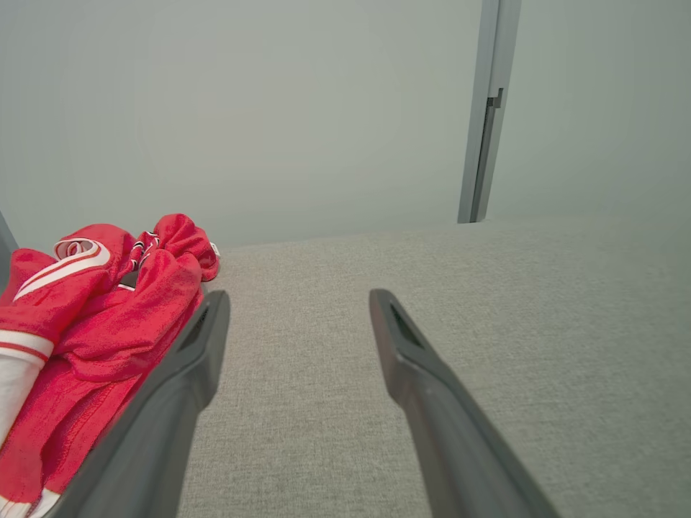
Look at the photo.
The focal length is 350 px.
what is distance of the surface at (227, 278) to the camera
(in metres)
About 0.382m
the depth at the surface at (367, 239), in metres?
About 0.469m
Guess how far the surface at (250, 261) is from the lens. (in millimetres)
About 422mm
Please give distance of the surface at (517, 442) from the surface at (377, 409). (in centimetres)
About 8.1cm
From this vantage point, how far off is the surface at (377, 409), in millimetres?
About 224mm
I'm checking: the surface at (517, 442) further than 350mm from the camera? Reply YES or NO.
NO
